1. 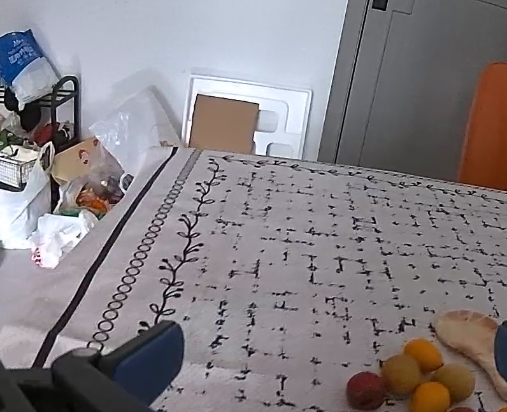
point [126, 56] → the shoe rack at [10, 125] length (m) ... 0.55
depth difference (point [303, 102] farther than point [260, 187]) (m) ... 1.25
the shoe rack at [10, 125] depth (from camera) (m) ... 1.72
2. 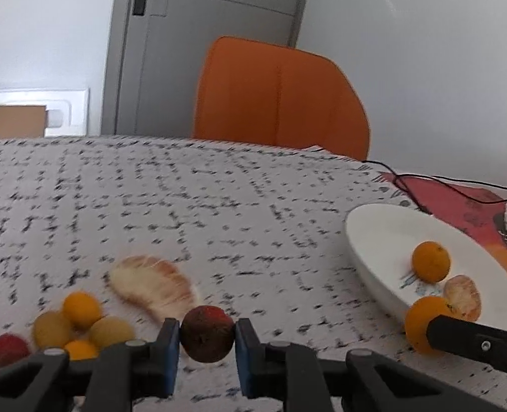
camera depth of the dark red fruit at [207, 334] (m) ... 0.14
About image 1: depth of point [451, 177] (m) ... 1.85
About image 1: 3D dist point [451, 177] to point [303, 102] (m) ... 0.70
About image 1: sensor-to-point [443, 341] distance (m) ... 0.32
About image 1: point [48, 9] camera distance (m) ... 1.71
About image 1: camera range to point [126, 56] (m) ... 1.78
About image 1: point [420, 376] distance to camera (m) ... 0.27
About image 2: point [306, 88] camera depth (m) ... 0.89
